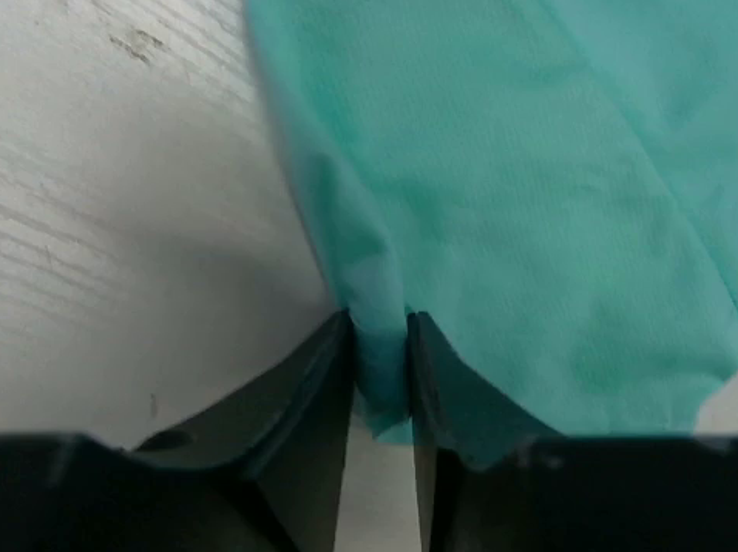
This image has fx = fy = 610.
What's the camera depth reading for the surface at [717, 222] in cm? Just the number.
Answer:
17.5
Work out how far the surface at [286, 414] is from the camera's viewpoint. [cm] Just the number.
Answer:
8.6
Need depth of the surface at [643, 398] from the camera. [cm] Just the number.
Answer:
18.2
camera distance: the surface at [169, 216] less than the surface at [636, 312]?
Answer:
yes
